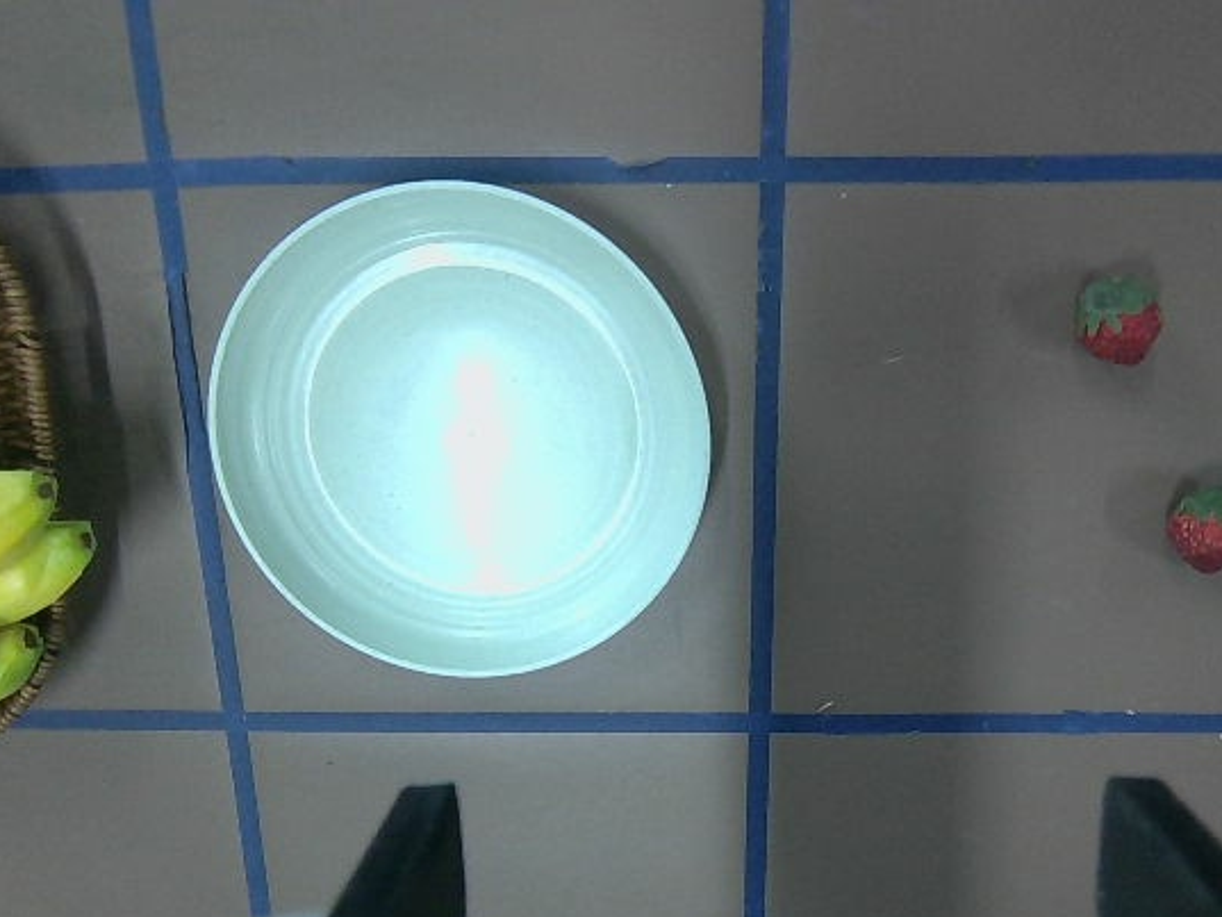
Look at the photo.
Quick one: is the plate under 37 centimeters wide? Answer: Yep.
